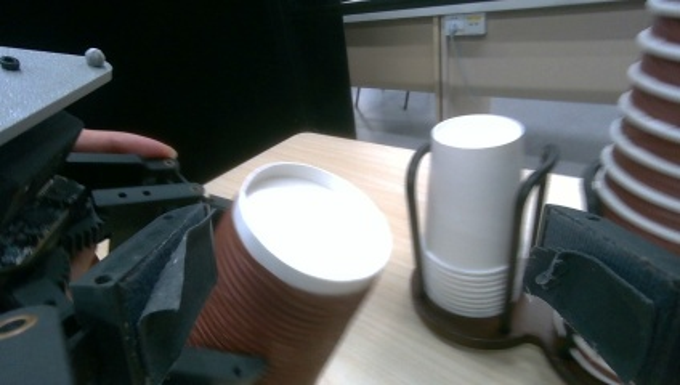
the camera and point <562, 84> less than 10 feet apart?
yes

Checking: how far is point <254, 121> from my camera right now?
5 feet

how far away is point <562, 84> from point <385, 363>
5 feet

